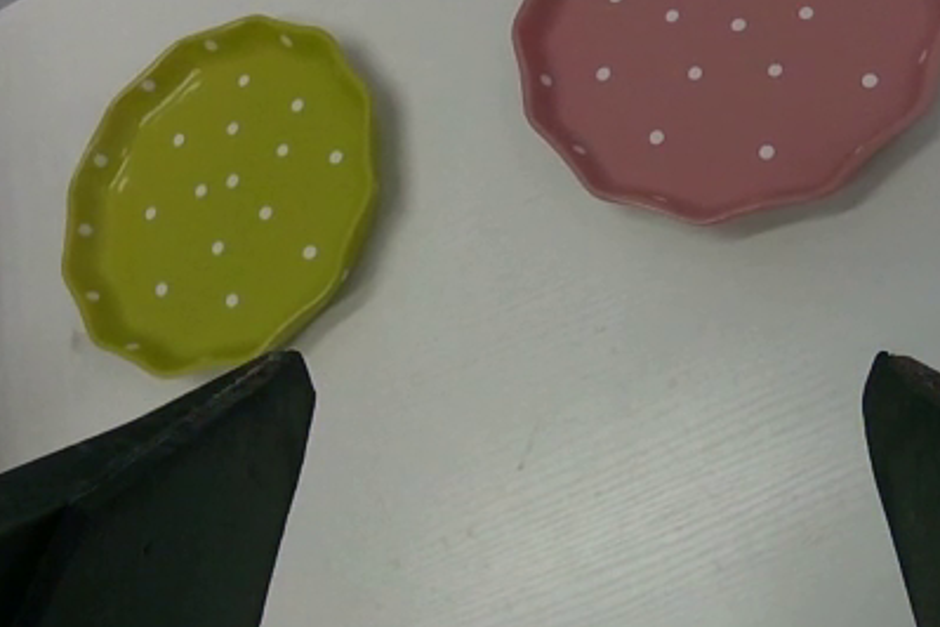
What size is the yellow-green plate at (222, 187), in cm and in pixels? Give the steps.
Physical size ≈ 19.2 cm
Edge pixels: (142, 367), (311, 27)
Apparent size = √((311 − 142)² + (367 − 27)²) = 380 px
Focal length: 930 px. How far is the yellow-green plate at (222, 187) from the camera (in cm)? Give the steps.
Distance = focal length × physical size / apparent size = 930 × 19.2 / 380 = 47.0 cm
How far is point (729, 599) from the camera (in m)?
0.353
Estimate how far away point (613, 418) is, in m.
0.389
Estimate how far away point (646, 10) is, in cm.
43.3
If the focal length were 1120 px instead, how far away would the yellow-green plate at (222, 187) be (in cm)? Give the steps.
Distance = focal length × physical size / apparent size = 1120 × 19.2 / 380 = 56.6 cm
